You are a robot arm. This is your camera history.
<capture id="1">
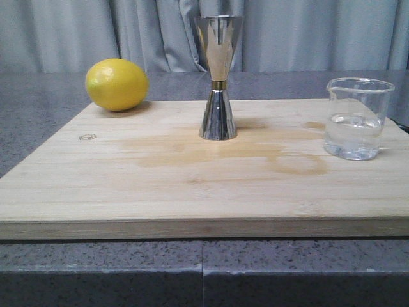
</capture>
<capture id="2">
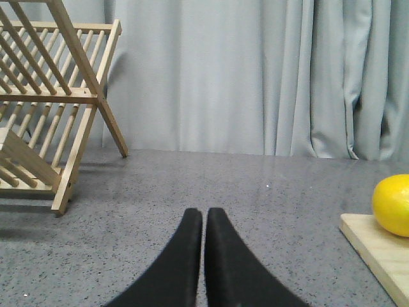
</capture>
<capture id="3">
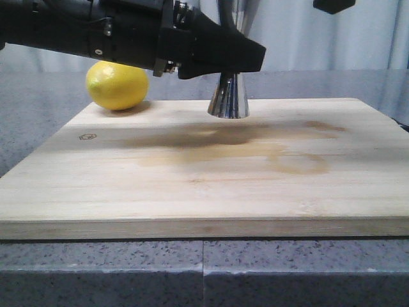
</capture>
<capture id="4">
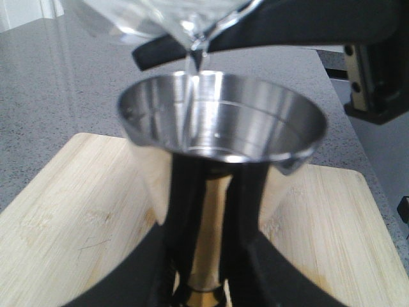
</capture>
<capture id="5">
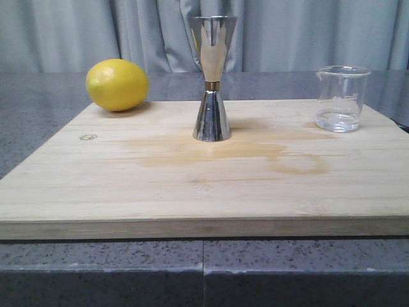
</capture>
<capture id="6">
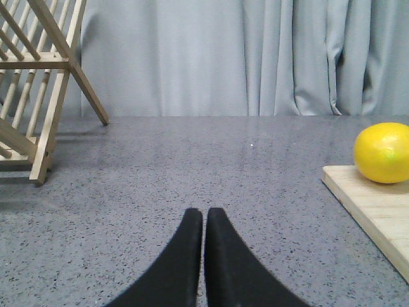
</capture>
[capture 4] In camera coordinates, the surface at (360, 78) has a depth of 12.6 cm.
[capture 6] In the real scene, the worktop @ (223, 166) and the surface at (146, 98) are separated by 33.3 cm, point to point.
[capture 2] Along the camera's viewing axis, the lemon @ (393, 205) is 31.4 cm out.
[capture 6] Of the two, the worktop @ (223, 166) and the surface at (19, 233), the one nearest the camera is the surface at (19, 233).
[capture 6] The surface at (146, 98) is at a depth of 70.1 cm.
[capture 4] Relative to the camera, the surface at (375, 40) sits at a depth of 9.1 cm.
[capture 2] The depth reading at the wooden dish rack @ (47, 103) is 50.5 cm.
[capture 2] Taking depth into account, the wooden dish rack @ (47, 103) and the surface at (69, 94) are 5.8 cm apart.
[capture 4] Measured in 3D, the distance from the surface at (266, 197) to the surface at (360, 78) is 8.5 cm.
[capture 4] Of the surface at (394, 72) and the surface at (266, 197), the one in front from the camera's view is the surface at (266, 197).
